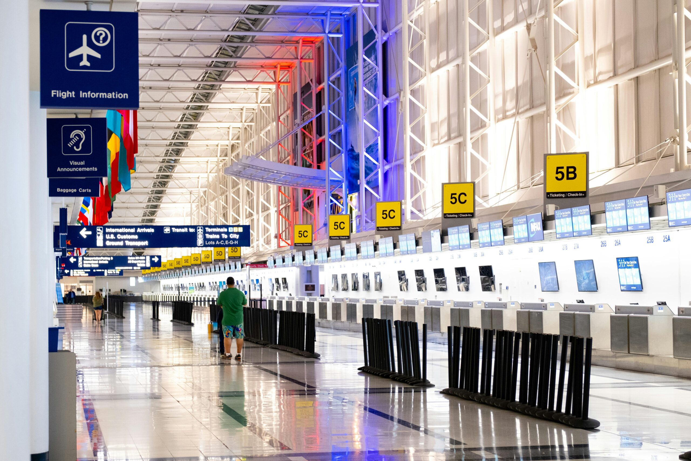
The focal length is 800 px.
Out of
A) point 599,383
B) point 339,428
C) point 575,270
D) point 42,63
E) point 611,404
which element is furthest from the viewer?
point 575,270

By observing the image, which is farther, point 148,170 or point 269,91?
point 148,170

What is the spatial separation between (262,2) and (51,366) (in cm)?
2197

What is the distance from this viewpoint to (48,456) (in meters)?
6.84

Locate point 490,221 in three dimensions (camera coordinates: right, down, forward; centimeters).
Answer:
(334, -20, 1850)

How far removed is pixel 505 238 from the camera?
1792 cm

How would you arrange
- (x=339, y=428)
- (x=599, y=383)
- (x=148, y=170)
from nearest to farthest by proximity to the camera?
(x=339, y=428), (x=599, y=383), (x=148, y=170)

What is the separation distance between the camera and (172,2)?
102 feet

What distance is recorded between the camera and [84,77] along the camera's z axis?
7012 millimetres

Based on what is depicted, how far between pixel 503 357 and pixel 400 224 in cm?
1461

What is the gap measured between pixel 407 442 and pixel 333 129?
2985 centimetres

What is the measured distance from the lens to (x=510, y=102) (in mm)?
21094

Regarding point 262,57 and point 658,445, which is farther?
point 262,57

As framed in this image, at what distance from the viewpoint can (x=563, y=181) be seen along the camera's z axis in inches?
578

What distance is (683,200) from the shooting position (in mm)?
12016

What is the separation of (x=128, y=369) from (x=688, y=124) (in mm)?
11117

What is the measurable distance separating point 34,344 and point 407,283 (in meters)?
19.2

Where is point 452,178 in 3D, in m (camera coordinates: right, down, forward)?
(3.31, -1.60, 24.78)

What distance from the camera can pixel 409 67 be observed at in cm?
2800

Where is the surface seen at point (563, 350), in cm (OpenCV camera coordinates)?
(236, 131, 868)

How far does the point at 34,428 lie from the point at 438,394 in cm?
589

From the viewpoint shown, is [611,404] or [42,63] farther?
[611,404]

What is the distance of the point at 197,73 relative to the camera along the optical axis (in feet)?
141
